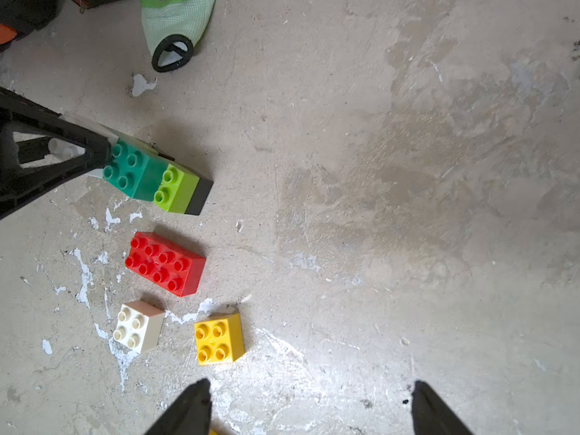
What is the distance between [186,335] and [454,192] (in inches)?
9.63

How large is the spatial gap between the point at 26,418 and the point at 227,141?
0.36m

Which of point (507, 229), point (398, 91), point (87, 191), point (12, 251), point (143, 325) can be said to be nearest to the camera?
point (507, 229)

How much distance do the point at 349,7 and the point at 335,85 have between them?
5.8cm

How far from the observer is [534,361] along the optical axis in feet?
0.58

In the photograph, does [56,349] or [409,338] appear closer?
[409,338]

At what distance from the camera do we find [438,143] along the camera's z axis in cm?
20.7

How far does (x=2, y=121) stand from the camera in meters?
0.16

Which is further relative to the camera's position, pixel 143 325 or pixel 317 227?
pixel 143 325

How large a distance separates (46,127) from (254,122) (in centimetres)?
13.7

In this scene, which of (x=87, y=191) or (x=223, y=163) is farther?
(x=87, y=191)

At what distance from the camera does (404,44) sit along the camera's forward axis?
22.0 centimetres

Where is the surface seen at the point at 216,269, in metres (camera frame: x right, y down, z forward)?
(-0.063, 0.043, 0.261)

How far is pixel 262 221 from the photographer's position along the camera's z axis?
249 mm

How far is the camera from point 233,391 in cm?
24.8

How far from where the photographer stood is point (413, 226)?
0.21m

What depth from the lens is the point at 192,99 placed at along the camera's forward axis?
281 mm

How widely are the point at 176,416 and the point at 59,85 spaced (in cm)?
38.9

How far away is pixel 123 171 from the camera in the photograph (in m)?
0.23

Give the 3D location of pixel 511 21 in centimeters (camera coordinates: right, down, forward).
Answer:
(14.9, -12.3, 19.7)

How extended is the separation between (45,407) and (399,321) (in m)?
0.38

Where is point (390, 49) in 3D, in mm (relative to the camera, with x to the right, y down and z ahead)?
(76, -116, 223)

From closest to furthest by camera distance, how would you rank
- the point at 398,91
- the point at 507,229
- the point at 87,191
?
1. the point at 507,229
2. the point at 398,91
3. the point at 87,191
